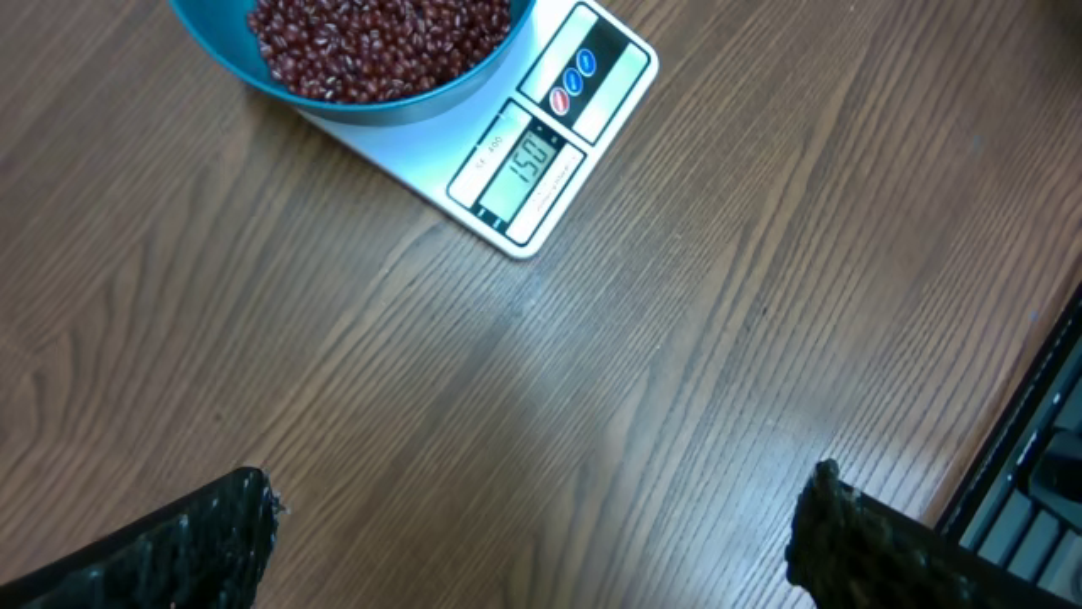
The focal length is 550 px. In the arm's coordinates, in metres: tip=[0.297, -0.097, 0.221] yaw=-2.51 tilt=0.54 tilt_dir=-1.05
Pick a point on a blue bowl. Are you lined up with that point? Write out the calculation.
Blue bowl: pixel (224, 44)
Going straight down, the gripper lands at: (514, 395)
Offset right in the picture ≈ -0.133 m
Offset up in the picture ≈ 0.159 m
Picture right, in the arm's axes = (cos(yaw), sin(yaw)) = (cos(-2.51), sin(-2.51)) = (-0.807, -0.590)
Picture up, in the arm's axes = (-sin(yaw), cos(yaw)) = (0.590, -0.807)
Move = offset right × picture right + offset up × picture up = -0.133 × (-0.807, -0.590) + 0.159 × (0.590, -0.807) = (0.201, -0.050) m
New position = tip + move = (0.297, -0.097) + (0.201, -0.050) = (0.498, -0.147) m
Distance to move = √(0.201² + (-0.050)²) = 0.207 m
Lined up (within 0.02 m)? 0.207 ≥ 0.02, so no
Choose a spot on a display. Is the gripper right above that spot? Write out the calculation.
Display: pixel (531, 158)
Going straight down, the gripper lands at: (514, 395)
Offset right in the picture ≈ 0.008 m
Offset up in the picture ≈ 0.136 m
Picture right, in the arm's axes = (cos(yaw), sin(yaw)) = (cos(-2.51), sin(-2.51)) = (-0.807, -0.590)
Picture up, in the arm's axes = (-sin(yaw), cos(yaw)) = (0.590, -0.807)
Move = offset right × picture right + offset up × picture up = 0.008 × (-0.807, -0.590) + 0.136 × (0.590, -0.807) = (0.074, -0.114) m
New position = tip + move = (0.297, -0.097) + (0.074, -0.114) = (0.371, -0.211) m
Distance to move = √(0.074² + (-0.114)²) = 0.136 m
Lined up (within 0.02 m)? 0.136 ≥ 0.02, so no
